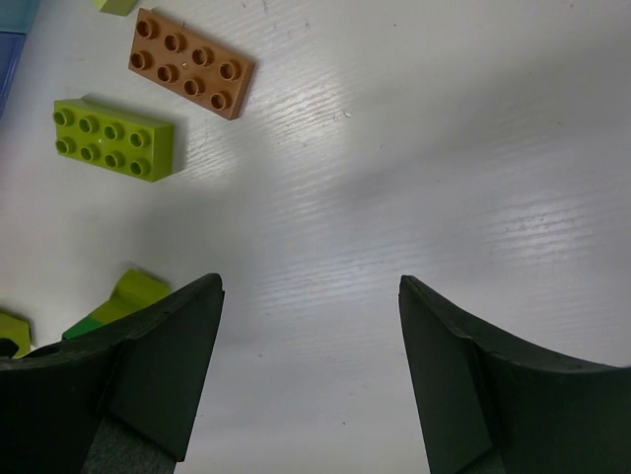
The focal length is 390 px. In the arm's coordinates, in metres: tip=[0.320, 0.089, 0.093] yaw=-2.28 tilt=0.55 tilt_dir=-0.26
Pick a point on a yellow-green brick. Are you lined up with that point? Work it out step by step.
Yellow-green brick: at (130, 143)
Spot straight below the gripper: (350, 218)
Gap right in the picture ≈ -0.117 m
Gap up in the picture ≈ 0.042 m
Picture right, in the arm's axes = (cos(yaw), sin(yaw)) = (cos(-2.28), sin(-2.28)) = (-0.651, -0.759)
Picture up, in the arm's axes = (-sin(yaw), cos(yaw)) = (0.759, -0.651)
Move = gap right × picture right + gap up × picture up = -0.117 × (-0.651, -0.759) + 0.042 × (0.759, -0.651) = (0.108, 0.061) m
New position = tip + move = (0.320, 0.089) + (0.108, 0.061) = (0.428, 0.150) m
Distance to move = √(0.108² + 0.061²) = 0.124 m
Lined up (within 0.02 m)? 0.124 ≥ 0.02, so no
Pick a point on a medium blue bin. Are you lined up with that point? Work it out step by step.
Medium blue bin: at (21, 19)
Spot straight below the gripper: (350, 218)
Gap right in the picture ≈ -0.189 m
Gap up in the picture ≈ 0.105 m
Picture right, in the arm's axes = (cos(yaw), sin(yaw)) = (cos(-2.28), sin(-2.28)) = (-0.651, -0.759)
Picture up, in the arm's axes = (-sin(yaw), cos(yaw)) = (0.759, -0.651)
Move = gap right × picture right + gap up × picture up = -0.189 × (-0.651, -0.759) + 0.105 × (0.759, -0.651) = (0.203, 0.075) m
New position = tip + move = (0.320, 0.089) + (0.203, 0.075) = (0.523, 0.164) m
Distance to move = √(0.203² + 0.075²) = 0.216 m
Lined up (within 0.02 m)? 0.216 ≥ 0.02, so no
